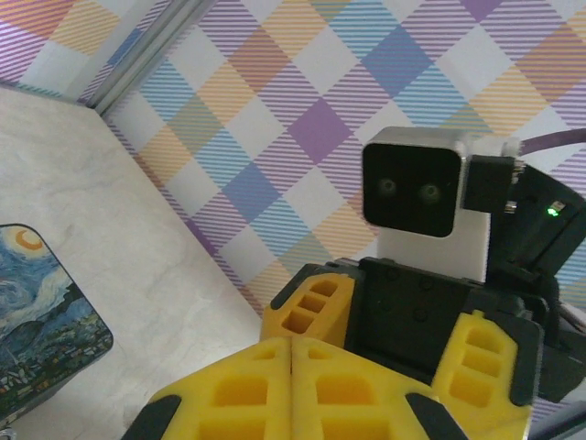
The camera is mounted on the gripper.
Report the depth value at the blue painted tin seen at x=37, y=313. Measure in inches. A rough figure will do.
10 inches.
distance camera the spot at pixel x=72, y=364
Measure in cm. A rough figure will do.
25 centimeters.
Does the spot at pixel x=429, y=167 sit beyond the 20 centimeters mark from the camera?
No.
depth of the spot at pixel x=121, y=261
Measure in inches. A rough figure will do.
18 inches.
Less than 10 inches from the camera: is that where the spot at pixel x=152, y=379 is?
No.
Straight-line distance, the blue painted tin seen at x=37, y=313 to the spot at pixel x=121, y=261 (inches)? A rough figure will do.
9 inches.
